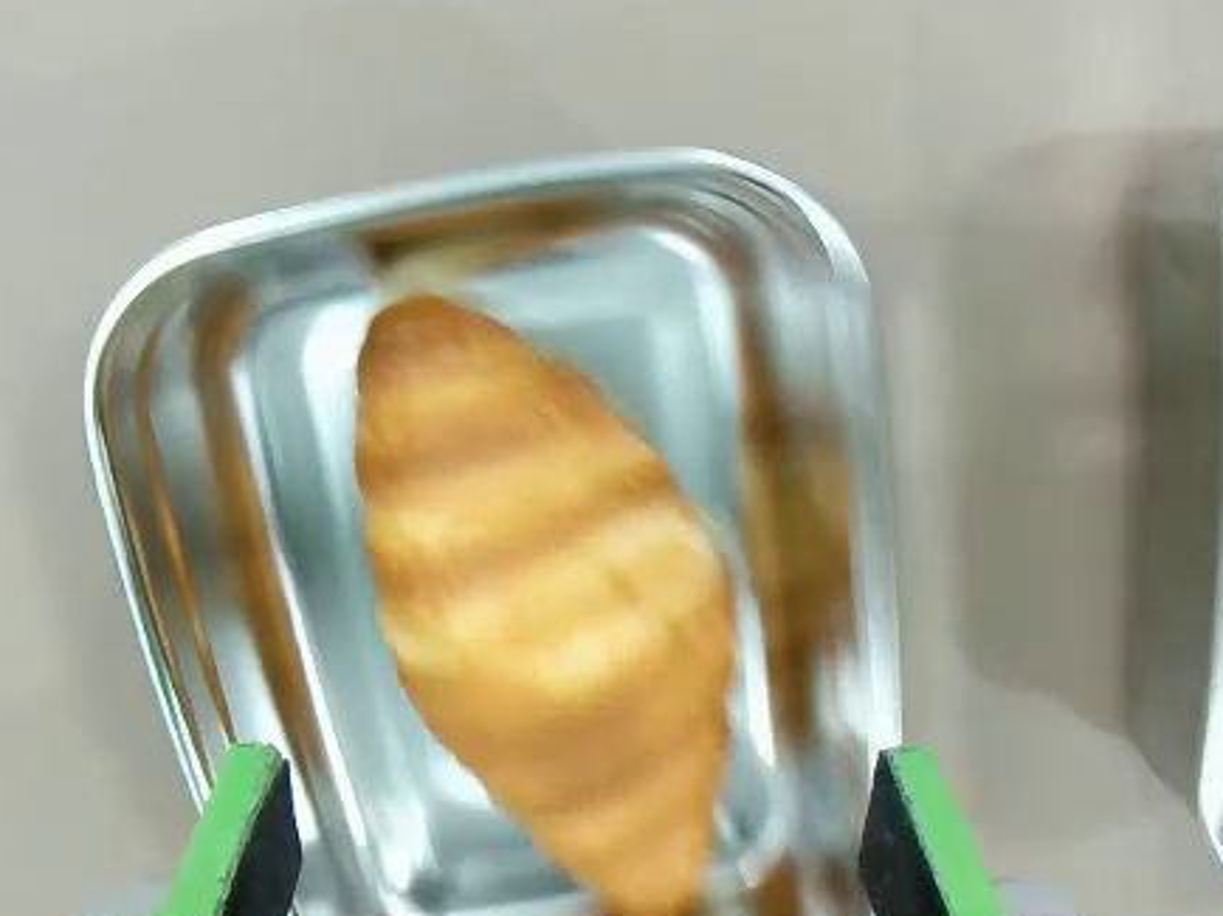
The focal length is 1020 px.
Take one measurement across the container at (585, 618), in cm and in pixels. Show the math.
Actual size ≈ 12.9 cm
Opposite edges: (155, 680), (892, 574)
Size in the image = √((892 − 155)² + (680 − 574)²) = 745 px
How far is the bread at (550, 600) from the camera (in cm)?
19.3
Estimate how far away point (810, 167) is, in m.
0.205
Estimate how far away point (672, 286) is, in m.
0.204
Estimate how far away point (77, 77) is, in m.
0.190
